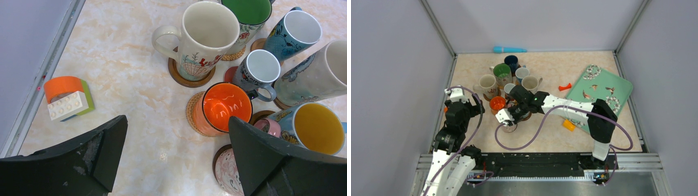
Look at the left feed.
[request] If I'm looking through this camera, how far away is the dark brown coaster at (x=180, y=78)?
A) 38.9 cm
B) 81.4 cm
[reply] A
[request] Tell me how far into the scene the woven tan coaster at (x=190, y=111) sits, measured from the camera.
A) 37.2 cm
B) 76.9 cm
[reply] A
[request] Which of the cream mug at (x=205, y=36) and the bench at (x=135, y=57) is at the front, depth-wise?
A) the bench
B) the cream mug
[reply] B
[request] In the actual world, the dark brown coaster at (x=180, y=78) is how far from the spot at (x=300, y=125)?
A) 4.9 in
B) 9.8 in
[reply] B
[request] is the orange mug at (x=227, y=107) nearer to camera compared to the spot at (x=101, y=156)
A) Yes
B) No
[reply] B
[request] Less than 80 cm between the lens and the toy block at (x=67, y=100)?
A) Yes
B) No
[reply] A
